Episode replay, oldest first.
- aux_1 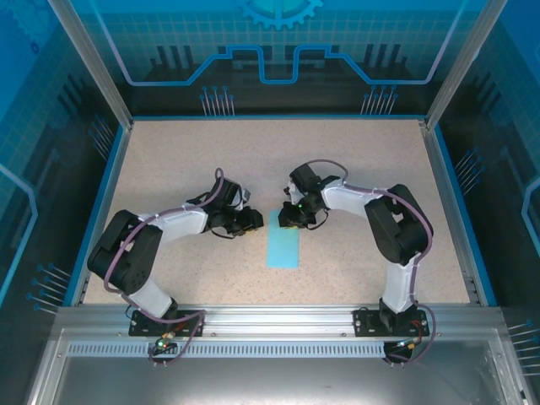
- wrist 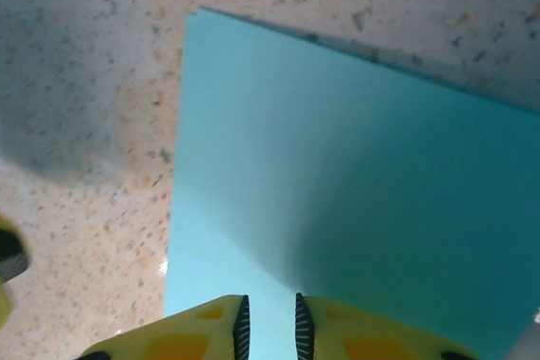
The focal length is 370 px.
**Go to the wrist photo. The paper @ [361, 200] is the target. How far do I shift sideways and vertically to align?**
Right 0.020 metres / up 0.029 metres.

